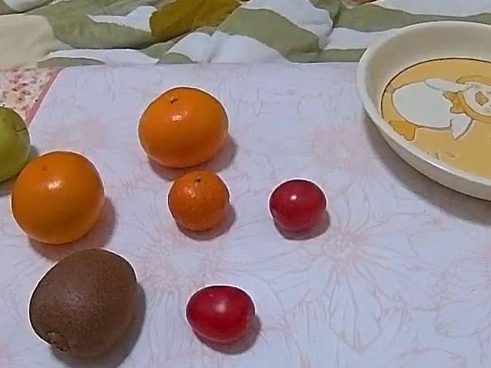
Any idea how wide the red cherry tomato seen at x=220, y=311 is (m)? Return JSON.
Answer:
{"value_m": 0.035}
